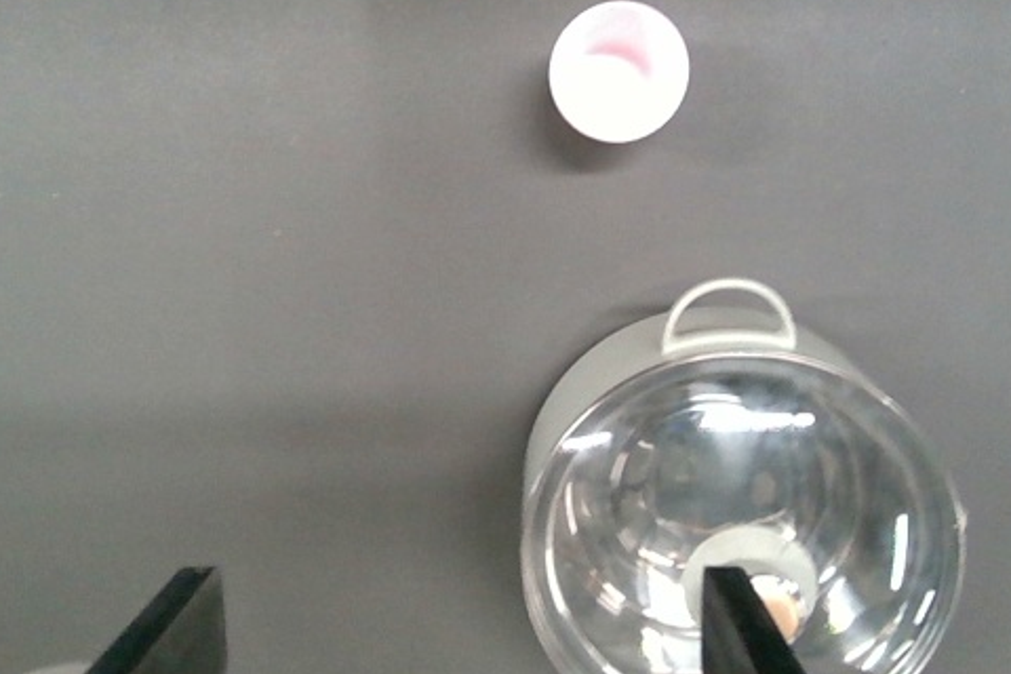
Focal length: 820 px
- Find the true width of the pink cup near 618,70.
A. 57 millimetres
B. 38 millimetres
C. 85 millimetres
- C.
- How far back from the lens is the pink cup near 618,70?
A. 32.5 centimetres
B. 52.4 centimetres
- B.
